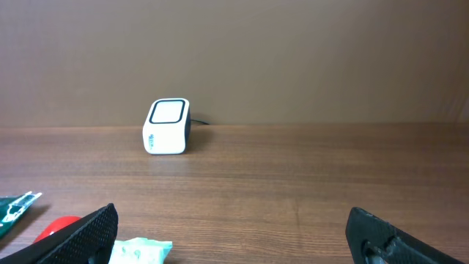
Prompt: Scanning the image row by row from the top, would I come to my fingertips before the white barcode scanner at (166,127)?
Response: No.

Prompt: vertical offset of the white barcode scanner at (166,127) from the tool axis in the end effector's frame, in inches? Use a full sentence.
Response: For the arm to point straight at the white barcode scanner at (166,127), its up/down shift in gripper coordinates is 5.0 inches down.

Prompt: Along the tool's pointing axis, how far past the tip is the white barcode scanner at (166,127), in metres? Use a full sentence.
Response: Depth-wise, along the approach, the white barcode scanner at (166,127) lies in front of the fingers by 0.379 metres.

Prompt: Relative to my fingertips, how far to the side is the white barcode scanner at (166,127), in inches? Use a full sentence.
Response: Centering the tool tip on the white barcode scanner at (166,127) calls for a sideways translation of 5.5 inches to the left.

